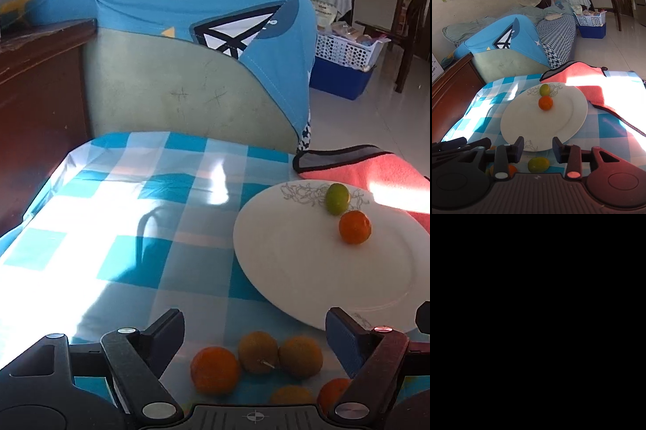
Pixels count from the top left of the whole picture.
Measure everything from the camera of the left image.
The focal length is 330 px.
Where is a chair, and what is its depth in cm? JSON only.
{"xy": [185, 94], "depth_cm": 40.9}
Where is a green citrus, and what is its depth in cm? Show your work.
Position in the image: (337, 198)
Endpoints: (334, 215), (340, 183)
Size in the image = √((340 - 334)² + (215 - 183)²) = 33 px
Physical size ≈ 3.5 cm
Distance from the camera = focal length · physical size / size in the image = 330 · 3.5 / 33 = 35.0 cm
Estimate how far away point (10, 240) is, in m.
0.268
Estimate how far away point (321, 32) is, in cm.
150.1
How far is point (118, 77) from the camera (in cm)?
39.1
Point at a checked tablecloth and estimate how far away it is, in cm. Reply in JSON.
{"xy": [89, 213], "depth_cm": 31.5}
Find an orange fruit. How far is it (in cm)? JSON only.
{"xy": [215, 370], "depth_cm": 18.6}
